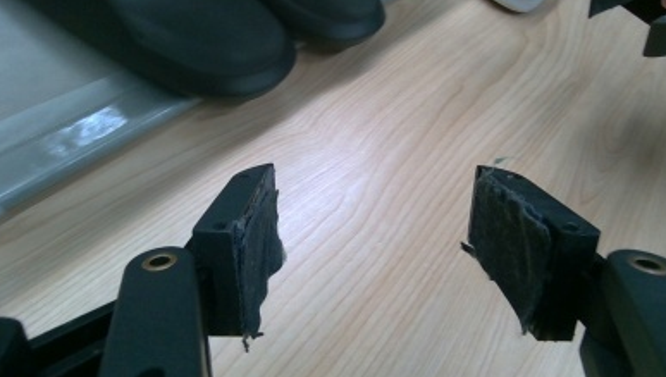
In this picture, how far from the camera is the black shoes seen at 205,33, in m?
roughly 0.214 meters

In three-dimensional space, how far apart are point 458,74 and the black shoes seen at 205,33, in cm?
roughly 20.8 centimeters

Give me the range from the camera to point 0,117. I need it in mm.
roughly 195 millimeters

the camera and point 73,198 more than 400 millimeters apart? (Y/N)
N

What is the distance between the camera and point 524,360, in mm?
roughly 208 millimeters

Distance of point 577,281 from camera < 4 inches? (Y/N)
Y

